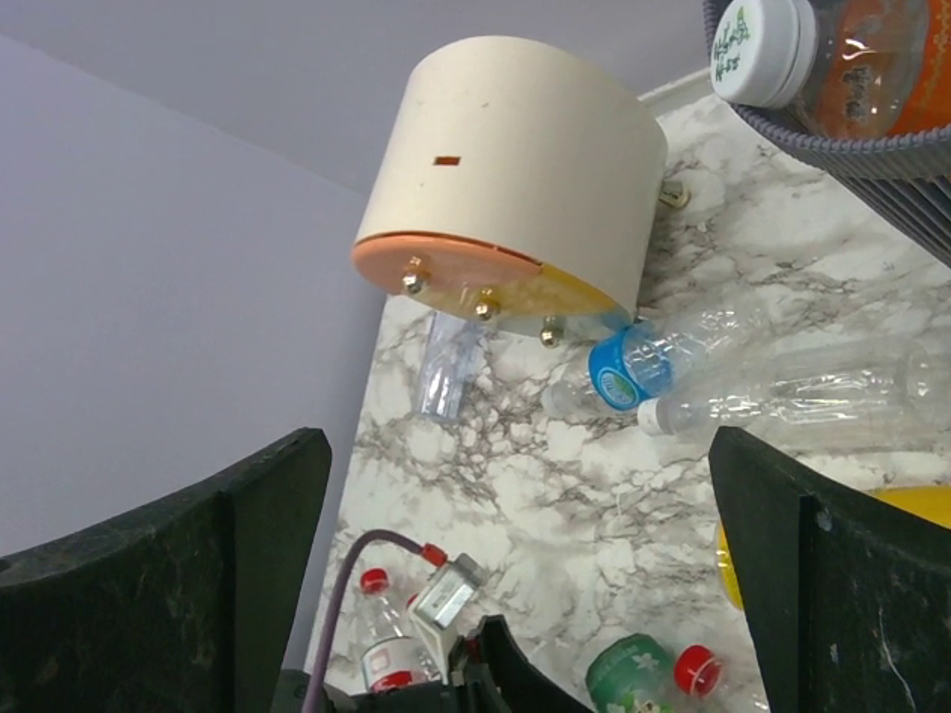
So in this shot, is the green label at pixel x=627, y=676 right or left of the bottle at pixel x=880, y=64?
left
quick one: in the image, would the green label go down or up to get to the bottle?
up
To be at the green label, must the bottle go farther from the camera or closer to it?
farther
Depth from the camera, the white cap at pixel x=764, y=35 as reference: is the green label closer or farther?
farther
